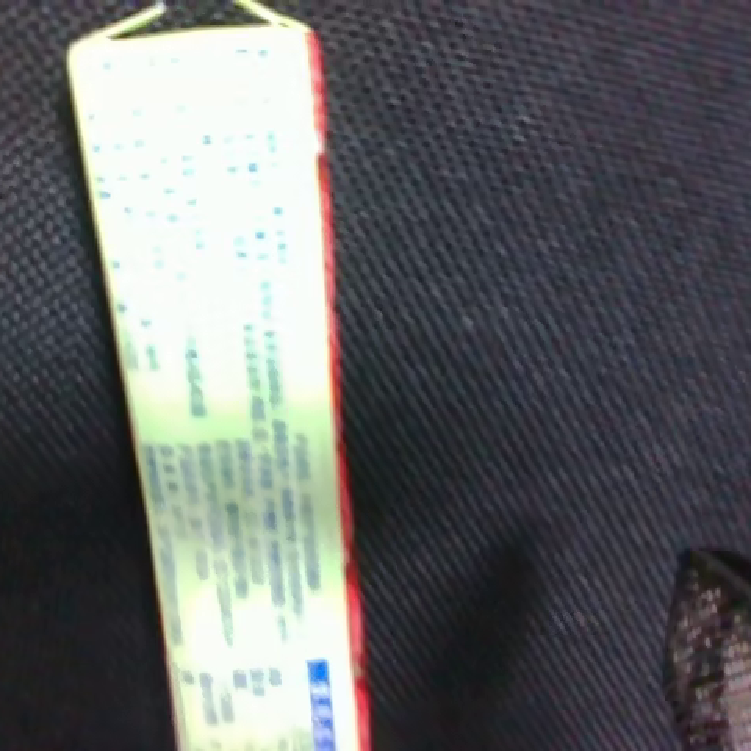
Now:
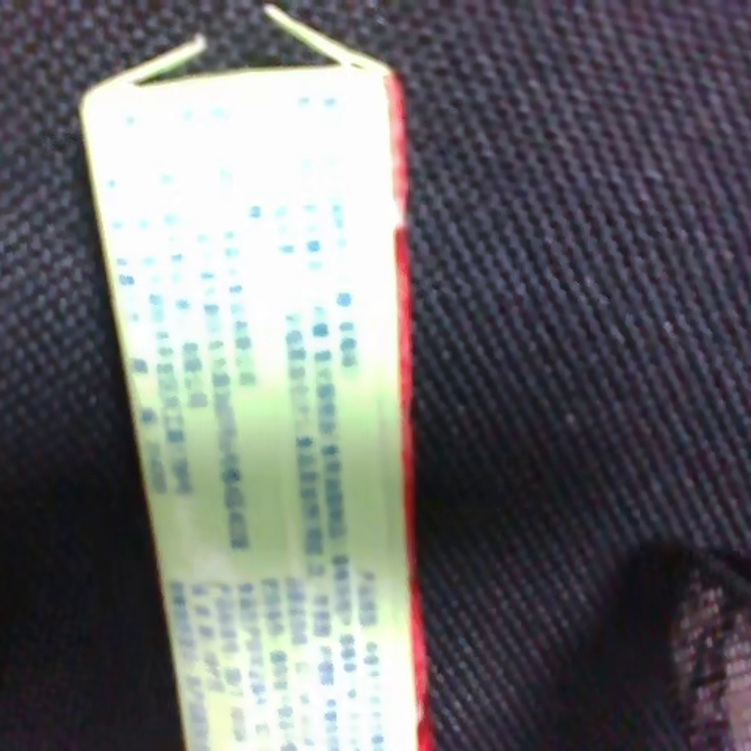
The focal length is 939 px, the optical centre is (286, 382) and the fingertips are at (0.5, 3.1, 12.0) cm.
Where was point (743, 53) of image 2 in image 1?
[593, 20]
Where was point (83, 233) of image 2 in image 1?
[66, 165]
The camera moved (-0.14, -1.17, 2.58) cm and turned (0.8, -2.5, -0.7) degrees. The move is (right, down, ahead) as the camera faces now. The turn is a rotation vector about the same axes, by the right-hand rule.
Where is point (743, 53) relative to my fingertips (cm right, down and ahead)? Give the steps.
Match in image 1: (593, 20)
Lens distortion: small
Corrected for the turn = (593, 20) rotated by (-0.8, 2.5, 0.7) degrees = (642, 34)
Parallax in x = 642 − 743 = -101 px
Pixels from centre = 642 − 286 = 356 px
Depth = (focal length × move right − pixels from centre × move ahead) ÷ parallax = (939 × (-0.14) − 356 × 2.58) ÷ (-101) = (-131.46 − 918.48) ÷ (-101) = -1049.94 ÷ (-101) = 10.4 cm
Right of the camera = (x − centre x) × depth ÷ focal length = (743 − 286) × 10.4 ÷ 939 = 5.1 cm
Down from the camera = (y − centre y) × depth ÷ focal length = (53 − 382) × 10.4 ÷ 939 = -3.6 cm
From the fingertips = (right, down, depth) − fingertips = (5.1, -3.6, 10.4) − (0.5, 3.1, 12.0) = (4.6, -6.7, -1.6) cm
If I closed now, would that point be between the fingertips? no
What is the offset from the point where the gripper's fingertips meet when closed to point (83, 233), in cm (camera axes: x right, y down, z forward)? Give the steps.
Match in image 1: (66, 165)
Lens distortion: small
Corrected for the turn = (66, 165) rotated by (-0.8, 2.5, 0.7) degrees = (112, 178)
Parallax in y = 178 − 233 = -55 px
Pixels from centre = 178 − 382 = -204 px
Depth = (focal length × move down − pixels from centre × move ahead) ÷ parallax = (939 × (-1.17) − (-204) × 2.58) ÷ (-55) = (-1098.63 − (-526.32)) ÷ (-55) = -572.31 ÷ (-55) = 10.4 cm
Right of the camera = (x − centre x) × depth ÷ focal length = (83 − 286) × 10.4 ÷ 939 = -2.2 cm
Down from the camera = (y − centre y) × depth ÷ focal length = (233 − 382) × 10.4 ÷ 939 = -1.7 cm
From the fingertips = (right, down, depth) − fingertips = (-2.2, -1.7, 10.4) − (0.5, 3.1, 12.0) = (-2.7, -4.8, -1.6) cm
If I closed now, would that point be between the fingertips? no
